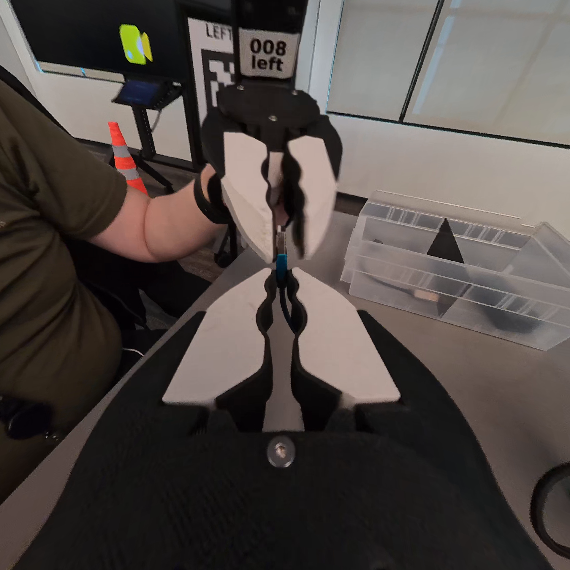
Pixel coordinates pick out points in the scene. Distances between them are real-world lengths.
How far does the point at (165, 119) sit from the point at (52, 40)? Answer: 1.41 m
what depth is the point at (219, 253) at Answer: 1.55 m
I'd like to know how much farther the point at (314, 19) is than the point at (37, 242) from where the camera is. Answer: 1.70 m
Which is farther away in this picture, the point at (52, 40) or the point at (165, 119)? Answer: The point at (165, 119)
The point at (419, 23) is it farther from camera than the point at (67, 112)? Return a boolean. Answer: False
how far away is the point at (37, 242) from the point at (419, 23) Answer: 2.87 m
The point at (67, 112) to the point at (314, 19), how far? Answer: 3.20 m
